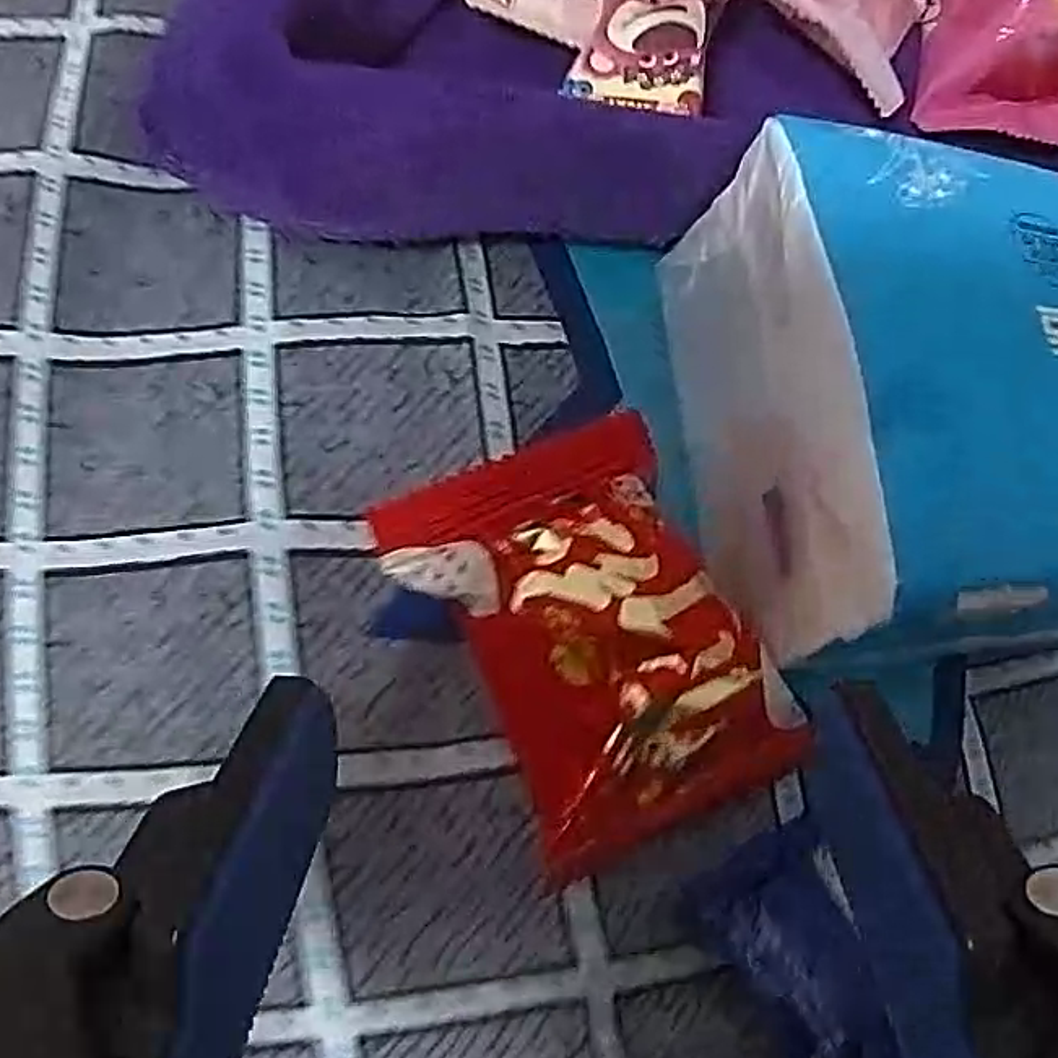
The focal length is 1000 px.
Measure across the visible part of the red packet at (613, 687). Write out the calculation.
Real span ~ 6.3 cm
Opposite edges: (494, 460), (683, 818)
Apparent span = sqrt((683 - 494)**2 + (818 - 460)**2) = 405 px
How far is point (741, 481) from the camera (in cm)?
16.9
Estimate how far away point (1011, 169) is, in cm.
16.5
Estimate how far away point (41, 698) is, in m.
0.137
